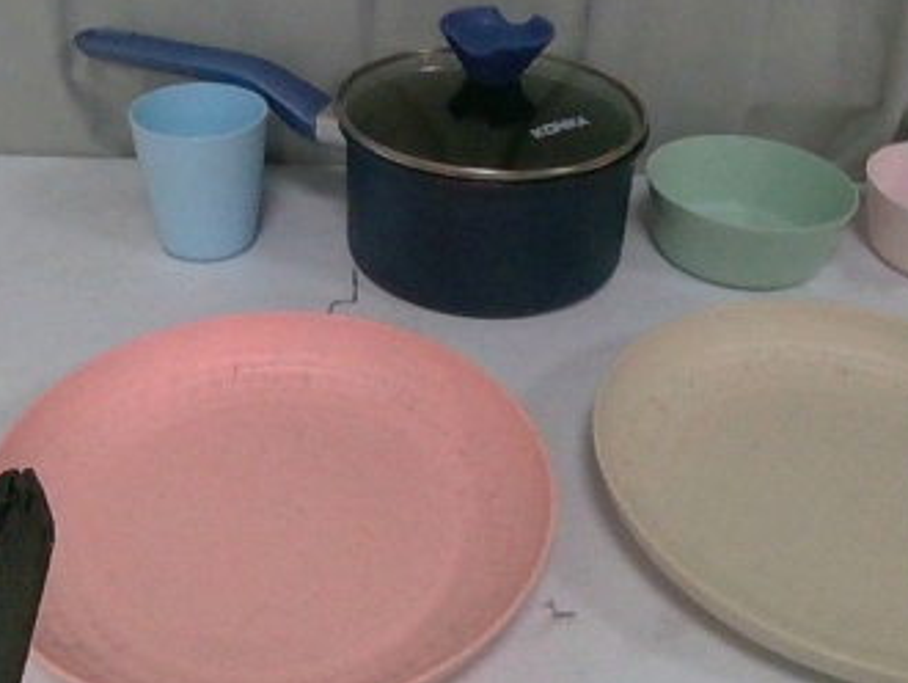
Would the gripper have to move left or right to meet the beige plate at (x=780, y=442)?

right

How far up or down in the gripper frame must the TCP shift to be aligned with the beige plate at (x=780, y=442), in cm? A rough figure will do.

25 cm down

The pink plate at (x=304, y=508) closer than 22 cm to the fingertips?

no

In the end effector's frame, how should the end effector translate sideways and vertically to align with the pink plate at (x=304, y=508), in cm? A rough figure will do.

4 cm left, then 25 cm down

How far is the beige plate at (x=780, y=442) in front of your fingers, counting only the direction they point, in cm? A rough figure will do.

around 31 cm

